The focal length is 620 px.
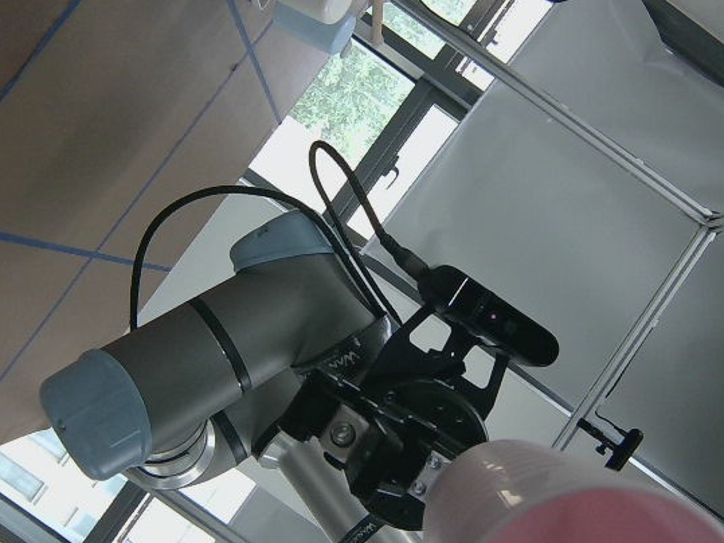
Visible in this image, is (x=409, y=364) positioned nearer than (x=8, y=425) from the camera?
Yes

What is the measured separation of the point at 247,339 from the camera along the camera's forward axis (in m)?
0.44

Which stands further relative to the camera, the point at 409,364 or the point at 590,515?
the point at 409,364

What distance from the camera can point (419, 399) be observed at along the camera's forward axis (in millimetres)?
338

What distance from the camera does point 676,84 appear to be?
2812 millimetres

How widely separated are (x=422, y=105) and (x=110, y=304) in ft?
6.54

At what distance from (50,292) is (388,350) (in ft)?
2.35

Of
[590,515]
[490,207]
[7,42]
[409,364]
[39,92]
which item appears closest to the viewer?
[590,515]

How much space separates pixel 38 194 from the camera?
725 mm

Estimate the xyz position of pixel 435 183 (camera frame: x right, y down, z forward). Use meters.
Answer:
(0.321, -0.382, 2.701)

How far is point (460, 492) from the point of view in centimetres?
20.0

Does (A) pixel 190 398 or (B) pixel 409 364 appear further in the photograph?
(A) pixel 190 398

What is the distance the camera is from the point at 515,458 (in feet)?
0.67

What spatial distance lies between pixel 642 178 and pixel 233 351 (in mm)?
1196

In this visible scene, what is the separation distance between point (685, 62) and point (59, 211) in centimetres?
289.6

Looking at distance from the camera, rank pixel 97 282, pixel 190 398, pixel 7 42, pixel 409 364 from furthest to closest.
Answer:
pixel 97 282, pixel 7 42, pixel 190 398, pixel 409 364

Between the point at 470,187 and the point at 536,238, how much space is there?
0.36 m

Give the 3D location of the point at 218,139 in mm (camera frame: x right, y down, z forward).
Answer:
(-252, -232, 1111)

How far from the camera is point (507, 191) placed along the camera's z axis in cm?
268.5

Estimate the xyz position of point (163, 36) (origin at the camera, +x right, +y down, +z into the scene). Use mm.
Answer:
(-232, -274, 743)

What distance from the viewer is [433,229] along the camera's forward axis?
8.842ft

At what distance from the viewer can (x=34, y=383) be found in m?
1.08

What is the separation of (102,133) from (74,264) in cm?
24.4
